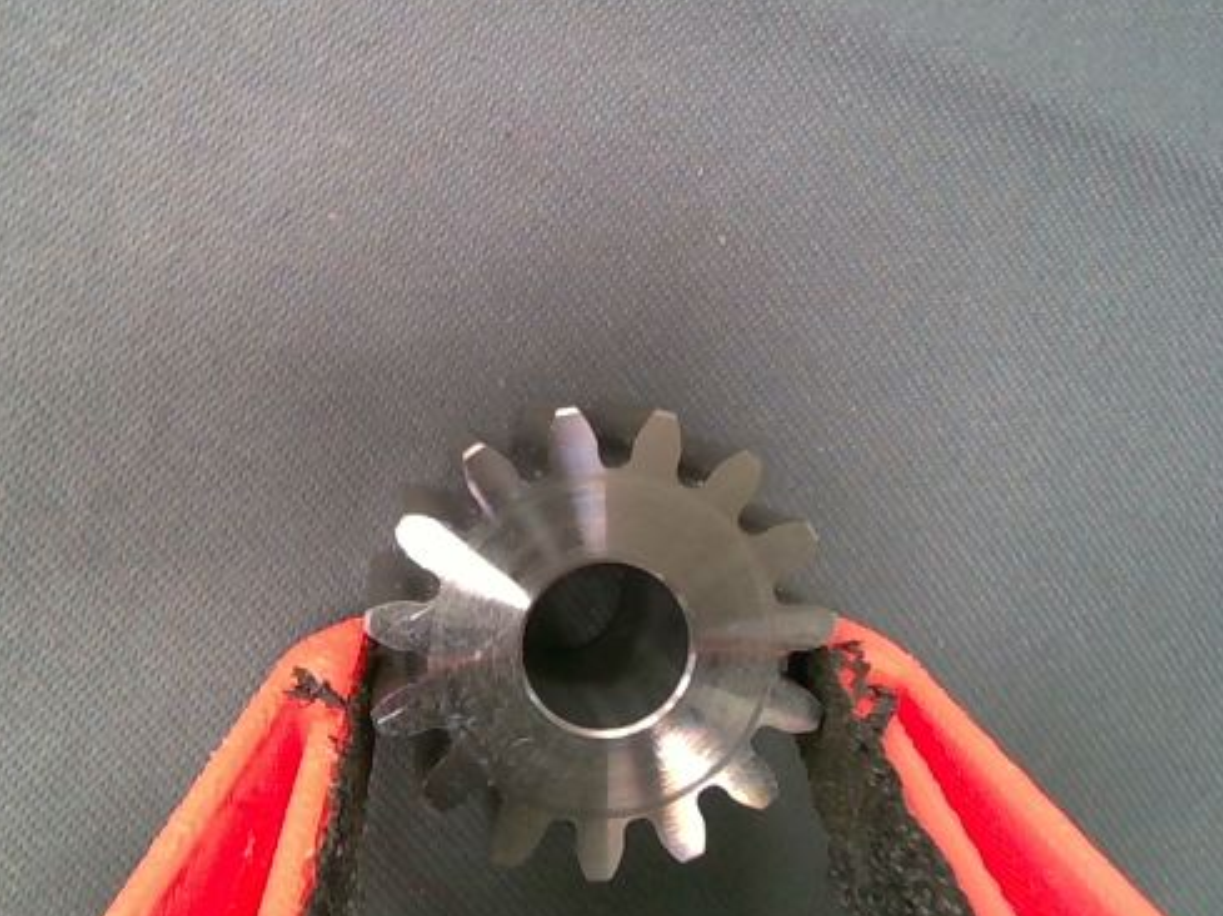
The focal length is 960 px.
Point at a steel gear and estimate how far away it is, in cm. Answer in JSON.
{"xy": [578, 719], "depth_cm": 8.3}
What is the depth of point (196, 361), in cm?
10.5
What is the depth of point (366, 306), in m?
0.107
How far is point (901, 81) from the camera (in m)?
0.115
